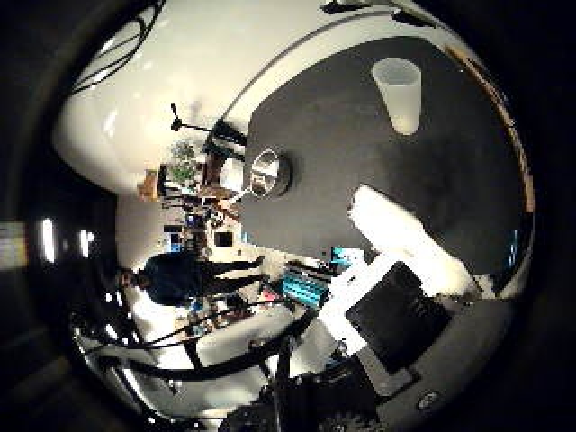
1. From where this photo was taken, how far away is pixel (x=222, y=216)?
290.3 cm.
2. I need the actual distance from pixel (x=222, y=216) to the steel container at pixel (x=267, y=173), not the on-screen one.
270.0 cm.
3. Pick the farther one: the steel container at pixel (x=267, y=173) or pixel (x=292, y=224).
The steel container at pixel (x=267, y=173).
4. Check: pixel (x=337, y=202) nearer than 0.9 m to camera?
Yes.
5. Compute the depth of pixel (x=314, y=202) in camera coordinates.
43.4 cm.
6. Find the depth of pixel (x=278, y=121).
60.3 cm.
